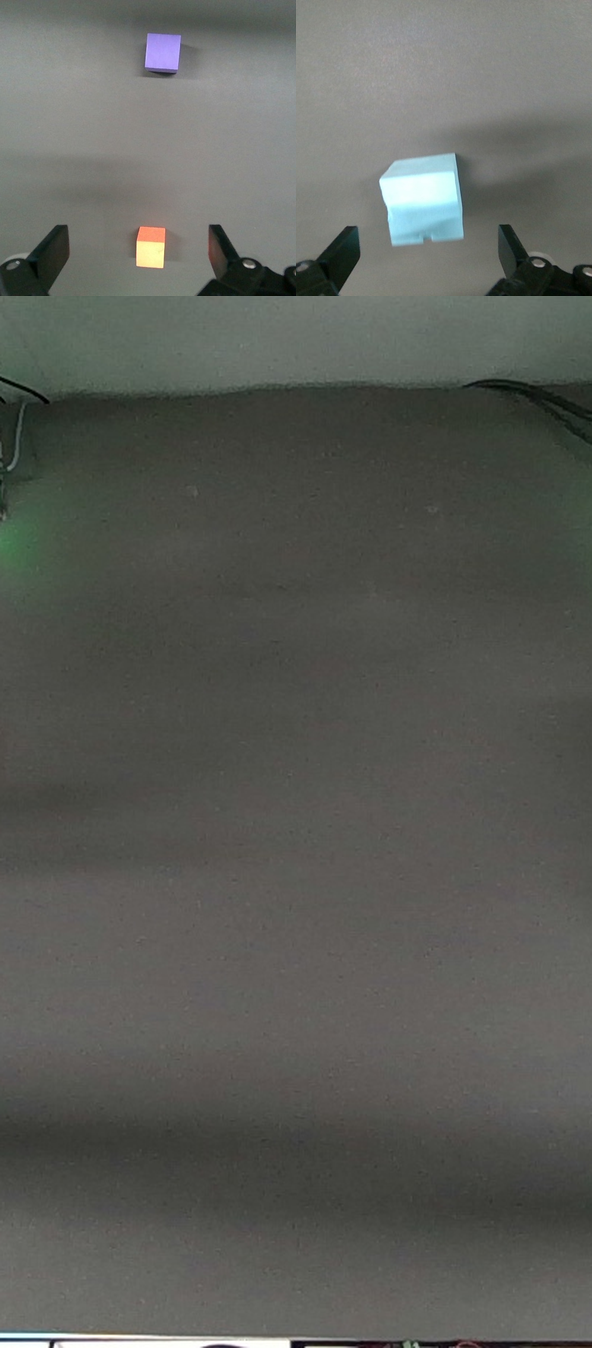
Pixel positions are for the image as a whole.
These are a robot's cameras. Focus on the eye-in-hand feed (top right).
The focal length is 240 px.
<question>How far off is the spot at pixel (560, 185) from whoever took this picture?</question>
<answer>roughly 24.4 cm</answer>
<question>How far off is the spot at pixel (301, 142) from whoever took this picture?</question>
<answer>roughly 24.8 cm</answer>
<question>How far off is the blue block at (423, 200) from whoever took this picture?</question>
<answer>roughly 19.0 cm</answer>
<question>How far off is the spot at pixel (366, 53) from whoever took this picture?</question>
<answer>roughly 22.8 cm</answer>
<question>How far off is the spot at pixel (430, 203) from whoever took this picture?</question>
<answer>roughly 19.0 cm</answer>
